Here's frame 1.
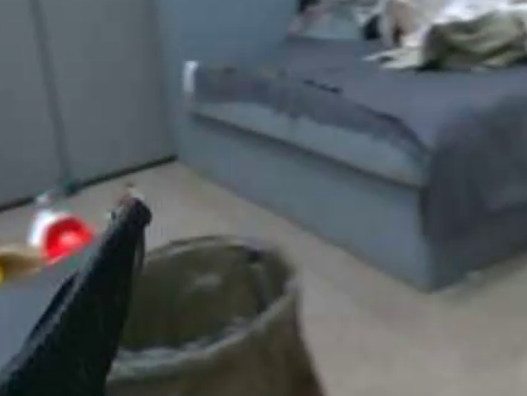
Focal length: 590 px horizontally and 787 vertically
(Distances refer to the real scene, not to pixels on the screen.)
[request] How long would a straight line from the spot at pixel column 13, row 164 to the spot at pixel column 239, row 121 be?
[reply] 0.82 meters
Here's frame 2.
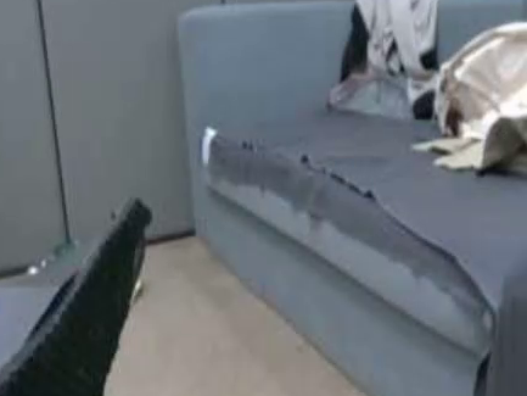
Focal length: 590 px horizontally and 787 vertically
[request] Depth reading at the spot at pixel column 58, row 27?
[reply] 1.76 meters
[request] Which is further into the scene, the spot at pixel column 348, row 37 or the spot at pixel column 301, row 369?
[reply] the spot at pixel column 348, row 37
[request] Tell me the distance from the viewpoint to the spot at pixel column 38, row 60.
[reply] 1.75 meters
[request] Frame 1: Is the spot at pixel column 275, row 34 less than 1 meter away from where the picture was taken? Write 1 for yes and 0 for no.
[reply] 0
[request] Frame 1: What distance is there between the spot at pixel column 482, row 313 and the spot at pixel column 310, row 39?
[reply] 1.14 meters
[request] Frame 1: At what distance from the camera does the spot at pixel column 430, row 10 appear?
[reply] 1.54 meters
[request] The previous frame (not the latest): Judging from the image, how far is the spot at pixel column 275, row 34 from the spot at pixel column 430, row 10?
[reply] 0.73 meters
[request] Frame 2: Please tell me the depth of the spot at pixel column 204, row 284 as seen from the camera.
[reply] 1.60 meters
